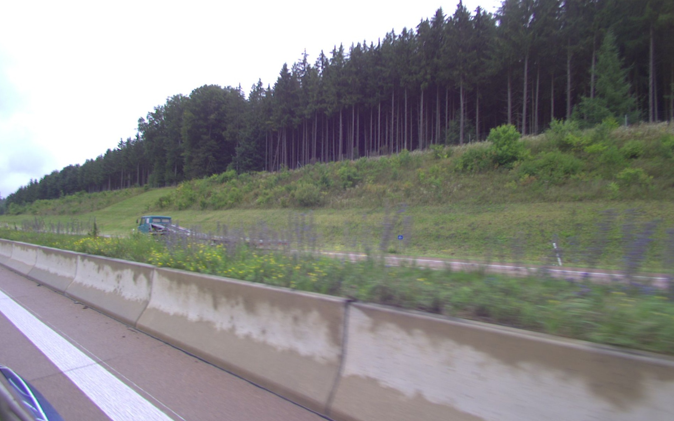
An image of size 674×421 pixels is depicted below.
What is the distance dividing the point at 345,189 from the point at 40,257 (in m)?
38.2

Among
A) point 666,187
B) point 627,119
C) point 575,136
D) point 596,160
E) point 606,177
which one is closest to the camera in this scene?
point 666,187

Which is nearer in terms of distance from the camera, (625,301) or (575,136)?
(625,301)

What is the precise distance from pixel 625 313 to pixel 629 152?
116 ft

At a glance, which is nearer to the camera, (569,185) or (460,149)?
(569,185)

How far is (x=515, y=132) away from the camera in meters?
35.7

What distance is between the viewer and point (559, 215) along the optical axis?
25353mm

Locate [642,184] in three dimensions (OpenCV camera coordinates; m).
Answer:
(20.53, -1.67, 25.55)

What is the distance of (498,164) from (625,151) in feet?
31.4

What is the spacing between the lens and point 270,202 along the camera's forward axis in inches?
1946

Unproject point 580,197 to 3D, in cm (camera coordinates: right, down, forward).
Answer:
(1712, -90, 2657)

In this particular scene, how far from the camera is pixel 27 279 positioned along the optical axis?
9.33 m

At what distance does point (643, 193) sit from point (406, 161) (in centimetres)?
2454

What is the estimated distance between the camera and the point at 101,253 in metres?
7.30

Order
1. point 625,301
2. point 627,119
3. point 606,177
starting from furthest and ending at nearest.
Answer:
point 627,119, point 606,177, point 625,301

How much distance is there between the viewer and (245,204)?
5396 centimetres

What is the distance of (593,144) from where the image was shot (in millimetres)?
31914

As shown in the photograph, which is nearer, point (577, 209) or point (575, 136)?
point (577, 209)

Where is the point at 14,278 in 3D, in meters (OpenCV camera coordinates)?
(-8.51, 1.73, 9.44)

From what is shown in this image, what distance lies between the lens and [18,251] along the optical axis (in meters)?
11.1

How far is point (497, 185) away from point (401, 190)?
999 centimetres

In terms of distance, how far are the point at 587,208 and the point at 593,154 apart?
962 centimetres

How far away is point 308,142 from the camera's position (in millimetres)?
78329
